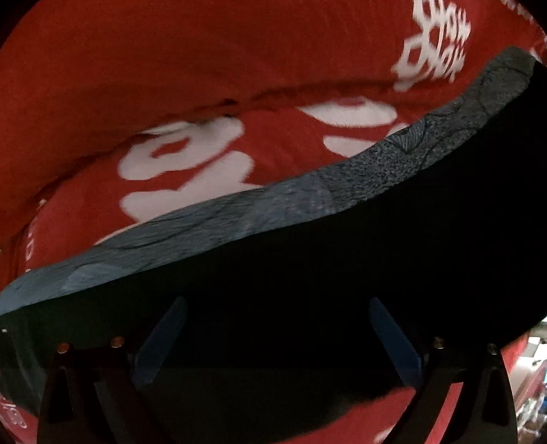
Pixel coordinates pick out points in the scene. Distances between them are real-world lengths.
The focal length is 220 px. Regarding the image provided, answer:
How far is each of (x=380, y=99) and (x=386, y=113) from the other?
0.023 m

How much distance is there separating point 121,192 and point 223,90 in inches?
5.25

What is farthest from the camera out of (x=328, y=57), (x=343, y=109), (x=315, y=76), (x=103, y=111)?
(x=343, y=109)

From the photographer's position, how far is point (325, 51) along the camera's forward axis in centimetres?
14.6

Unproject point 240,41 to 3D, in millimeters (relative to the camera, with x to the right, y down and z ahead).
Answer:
(-24, -131, 120)

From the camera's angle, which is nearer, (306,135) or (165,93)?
(165,93)

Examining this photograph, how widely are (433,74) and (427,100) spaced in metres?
0.041

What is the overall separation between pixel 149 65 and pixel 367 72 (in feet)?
0.673

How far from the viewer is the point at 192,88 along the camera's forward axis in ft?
0.481

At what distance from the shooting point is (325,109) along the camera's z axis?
20.3 centimetres

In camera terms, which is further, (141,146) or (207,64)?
(141,146)

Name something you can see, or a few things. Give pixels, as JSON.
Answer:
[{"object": "grey patterned waistband", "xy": [310, 190]}, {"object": "black pants", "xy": [346, 259]}]

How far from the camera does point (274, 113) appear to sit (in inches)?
7.79

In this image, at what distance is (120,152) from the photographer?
7.72 inches

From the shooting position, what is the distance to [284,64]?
151 mm

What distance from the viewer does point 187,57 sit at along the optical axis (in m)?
0.118

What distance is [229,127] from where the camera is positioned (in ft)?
0.631

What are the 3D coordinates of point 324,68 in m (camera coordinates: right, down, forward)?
(0.047, -0.142, 0.166)
